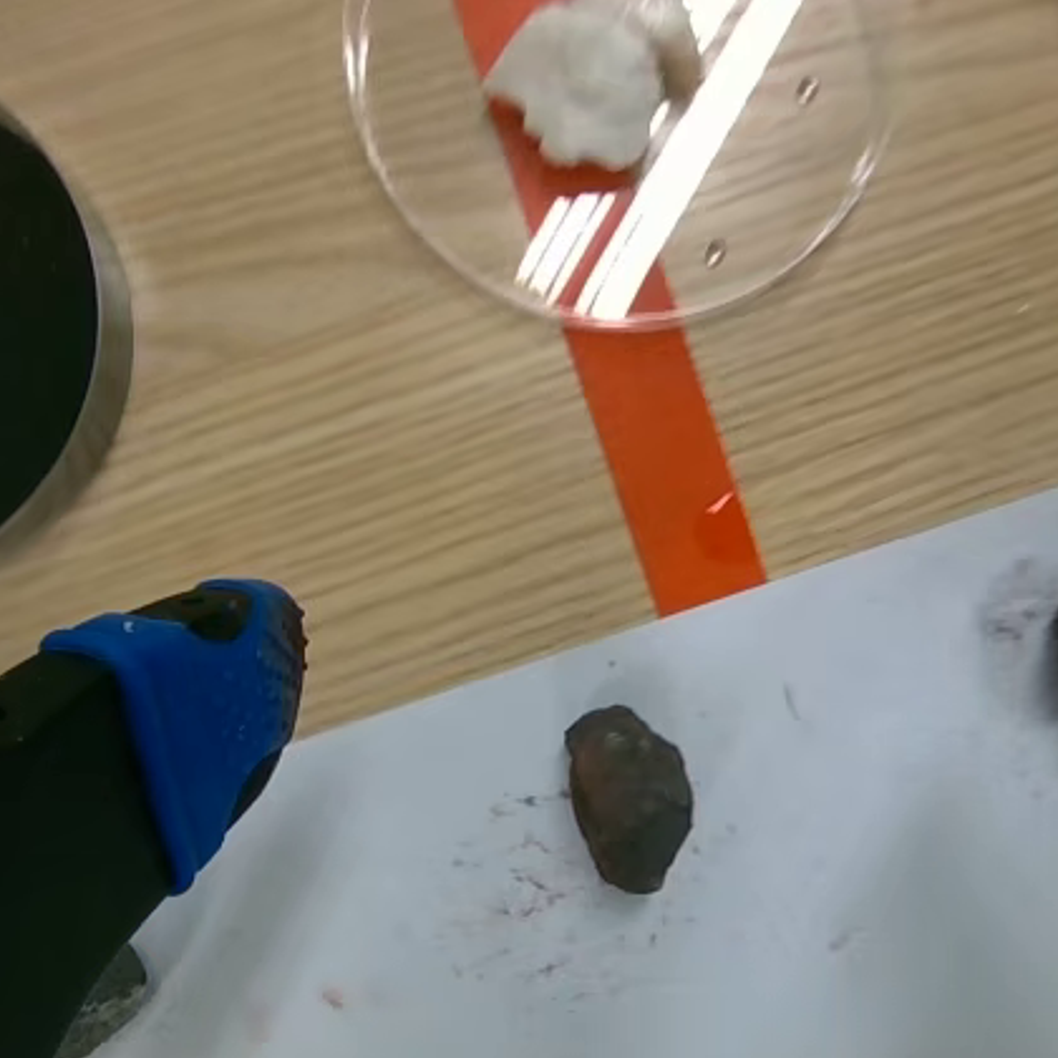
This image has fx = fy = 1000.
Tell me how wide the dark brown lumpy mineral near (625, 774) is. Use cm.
Best guess: 1.9 cm.
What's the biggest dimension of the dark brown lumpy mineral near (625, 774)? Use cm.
Estimated 3.0 cm.
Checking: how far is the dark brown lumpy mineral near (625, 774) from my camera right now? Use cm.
Depth: 15.3 cm.
